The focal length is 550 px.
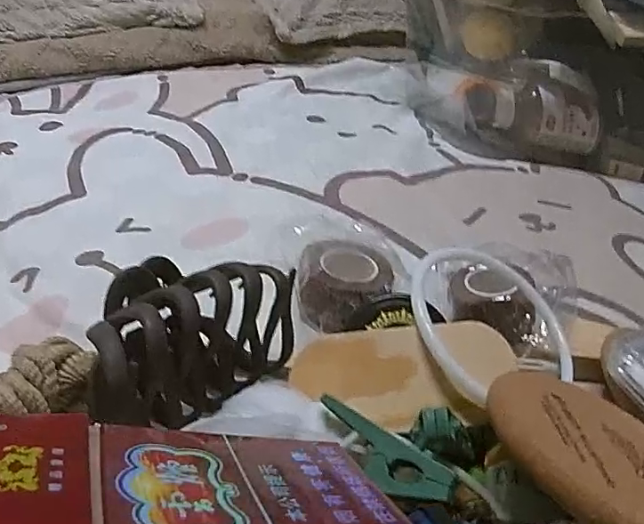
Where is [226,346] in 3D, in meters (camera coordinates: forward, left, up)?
(0.184, 0.033, -0.029)

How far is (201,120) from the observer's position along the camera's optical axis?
49.1 centimetres

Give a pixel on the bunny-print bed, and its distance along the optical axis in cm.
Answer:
(190, 177), 39.4 cm

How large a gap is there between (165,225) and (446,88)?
1.113 ft

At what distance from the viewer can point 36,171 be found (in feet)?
1.298

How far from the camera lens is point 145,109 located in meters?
0.510

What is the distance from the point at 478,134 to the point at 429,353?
0.376 m

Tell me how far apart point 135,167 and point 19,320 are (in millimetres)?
188

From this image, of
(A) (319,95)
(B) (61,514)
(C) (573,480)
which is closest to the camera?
(B) (61,514)

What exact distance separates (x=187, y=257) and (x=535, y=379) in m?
0.203

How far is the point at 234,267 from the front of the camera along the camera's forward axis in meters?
0.200

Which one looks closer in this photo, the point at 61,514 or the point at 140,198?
the point at 61,514

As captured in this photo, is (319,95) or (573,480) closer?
(573,480)

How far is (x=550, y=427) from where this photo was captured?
5.59 inches

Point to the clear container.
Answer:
(559, 52)

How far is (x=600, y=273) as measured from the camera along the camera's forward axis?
0.351 meters

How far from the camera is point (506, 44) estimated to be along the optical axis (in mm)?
485

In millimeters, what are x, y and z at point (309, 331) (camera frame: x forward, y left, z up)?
(254, 6, -32)

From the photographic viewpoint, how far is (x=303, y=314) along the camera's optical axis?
264 millimetres
